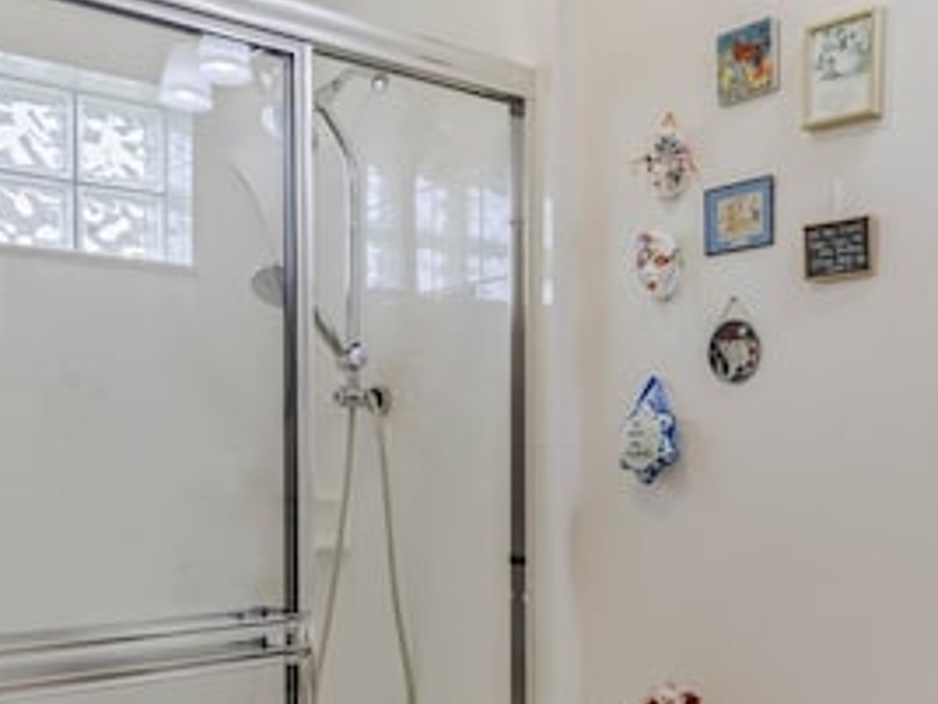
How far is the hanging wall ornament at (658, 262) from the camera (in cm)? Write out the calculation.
Endpoints: (659, 232), (659, 301)
Real size ≈ 10.7 cm
Size in the image = 301 − 232 = 69 px
Focal length ≈ 1060 px
Distance from the camera = focal length × real size / size in the image = 1060 × 10.7 / 69 = 164.4 cm
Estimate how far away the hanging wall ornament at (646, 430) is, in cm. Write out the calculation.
Endpoints: (657, 375), (644, 485)
Real size ≈ 17.1 cm
Size in the image = √((657 − 644)² + (485 − 375)²) = 111 px
Distance from the camera = focal length × real size / size in the image = 1060 × 17.1 / 111 = 163.3 cm
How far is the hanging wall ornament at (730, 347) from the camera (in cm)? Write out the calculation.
Endpoints: (733, 298), (733, 386)
Real size ≈ 12.7 cm
Size in the image = 386 − 298 = 88 px
Distance from the camera = focal length × real size / size in the image = 1060 × 12.7 / 88 = 153.0 cm
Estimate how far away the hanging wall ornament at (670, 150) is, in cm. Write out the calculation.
Endpoints: (659, 120), (691, 185)
Real size ≈ 11.2 cm
Size in the image = √((691 − 659)² + (185 − 120)²) = 72 px
Distance from the camera = focal length × real size / size in the image = 1060 × 11.2 / 72 = 164.9 cm
